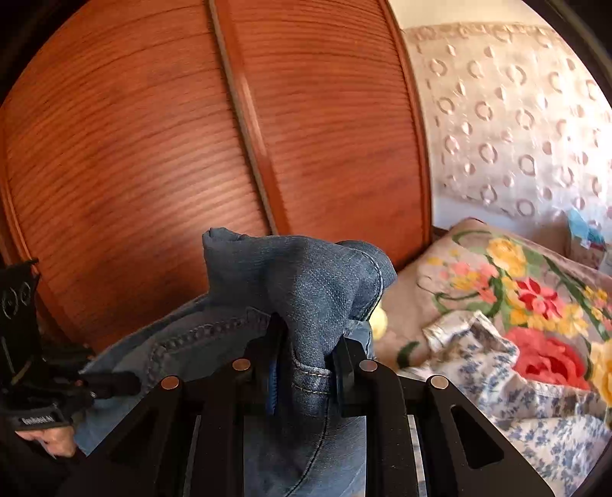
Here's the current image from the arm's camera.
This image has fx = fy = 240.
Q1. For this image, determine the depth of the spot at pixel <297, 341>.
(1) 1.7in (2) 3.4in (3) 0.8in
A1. (2)

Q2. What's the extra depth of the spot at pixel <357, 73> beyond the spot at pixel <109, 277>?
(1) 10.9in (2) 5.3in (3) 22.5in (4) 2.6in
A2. (2)

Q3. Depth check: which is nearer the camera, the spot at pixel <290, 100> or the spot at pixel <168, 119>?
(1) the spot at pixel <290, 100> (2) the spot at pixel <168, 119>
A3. (2)

